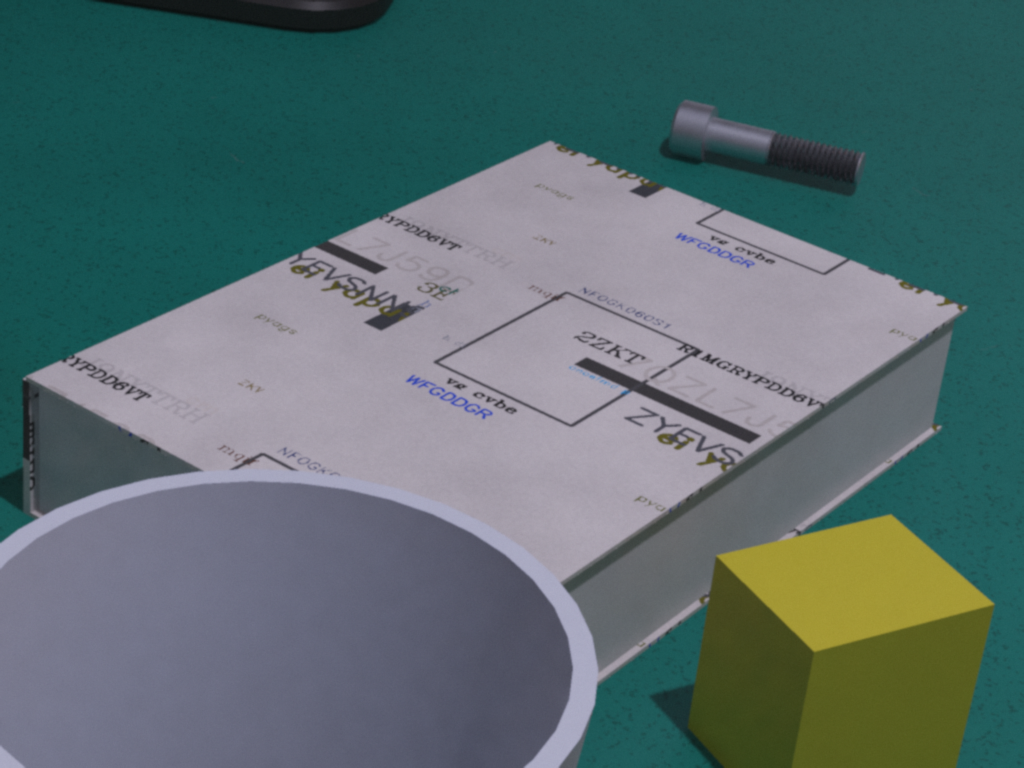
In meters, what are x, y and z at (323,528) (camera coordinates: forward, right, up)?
(0.312, -0.025, -0.019)

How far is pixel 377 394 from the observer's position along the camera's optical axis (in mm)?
469

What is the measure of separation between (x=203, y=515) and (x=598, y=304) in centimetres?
21.3

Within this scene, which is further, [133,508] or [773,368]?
[773,368]

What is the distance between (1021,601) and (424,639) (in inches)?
8.17

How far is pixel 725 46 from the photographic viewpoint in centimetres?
74.2

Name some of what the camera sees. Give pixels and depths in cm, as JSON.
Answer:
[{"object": "block", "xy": [838, 653], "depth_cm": 39.9}, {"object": "bolt", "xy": [758, 145], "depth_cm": 65.2}]

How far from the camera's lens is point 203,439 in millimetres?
448

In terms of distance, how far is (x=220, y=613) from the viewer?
31.6cm

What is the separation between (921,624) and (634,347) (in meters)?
0.111

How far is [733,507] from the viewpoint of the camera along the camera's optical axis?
1.540 ft

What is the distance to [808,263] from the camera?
53.9cm

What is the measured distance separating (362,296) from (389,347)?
0.074 ft

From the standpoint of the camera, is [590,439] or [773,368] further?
[773,368]

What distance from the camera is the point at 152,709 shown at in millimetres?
317

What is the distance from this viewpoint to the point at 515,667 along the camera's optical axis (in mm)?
301

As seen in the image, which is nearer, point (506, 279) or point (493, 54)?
point (506, 279)

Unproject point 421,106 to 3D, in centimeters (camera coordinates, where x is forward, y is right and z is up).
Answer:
(67.8, -2.6, 8.0)
